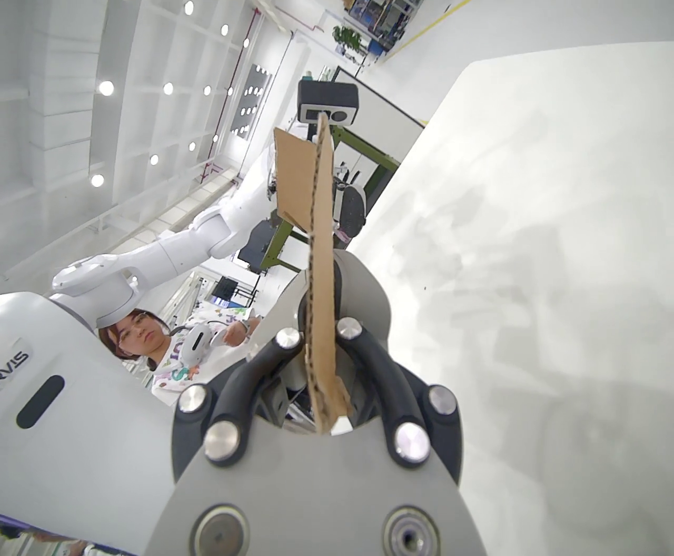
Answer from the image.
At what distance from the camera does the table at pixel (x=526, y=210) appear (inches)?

9.8 in

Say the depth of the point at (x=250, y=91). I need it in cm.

545.2 cm

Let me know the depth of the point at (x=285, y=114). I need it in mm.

5641 mm

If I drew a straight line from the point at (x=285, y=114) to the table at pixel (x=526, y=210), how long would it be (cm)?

644.6 cm

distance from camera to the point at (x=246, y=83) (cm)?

537.7 cm

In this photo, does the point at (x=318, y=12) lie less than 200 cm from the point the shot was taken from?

no

